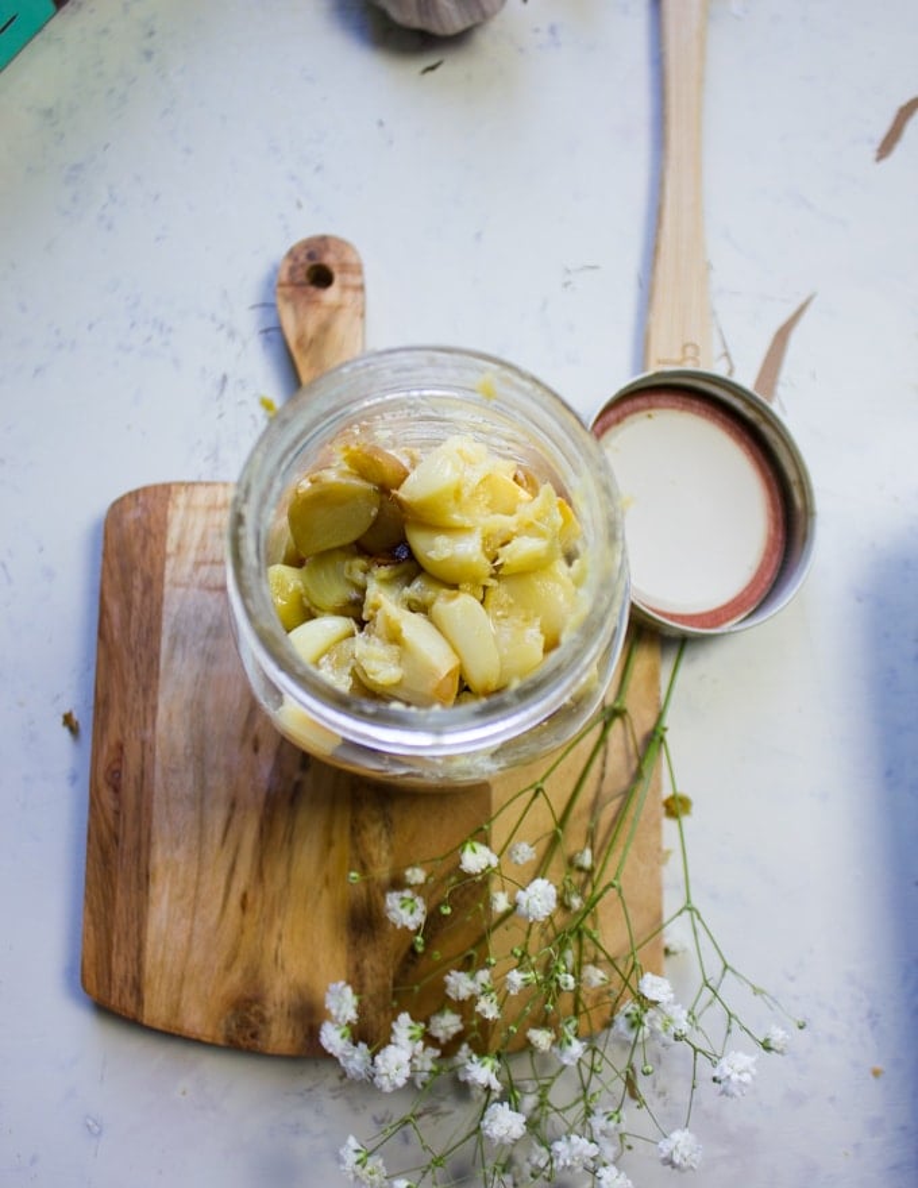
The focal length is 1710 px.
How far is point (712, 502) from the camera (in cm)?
52.1
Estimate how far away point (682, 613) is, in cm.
51.0
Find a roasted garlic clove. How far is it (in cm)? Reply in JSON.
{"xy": [469, 639], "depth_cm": 40.5}
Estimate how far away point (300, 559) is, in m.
0.430
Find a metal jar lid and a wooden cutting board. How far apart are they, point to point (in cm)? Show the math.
Metal jar lid: at (706, 501), depth ≈ 52.1 cm
Wooden cutting board: at (265, 807), depth ≈ 48.4 cm
Offset across the image ≈ 15.8 cm
Depth offset = 52.1 - 48.4 = 3.7 cm
Distance = √(offset across the image² + depth offset²) = √(15.8² + 3.7²) = 16.2 cm
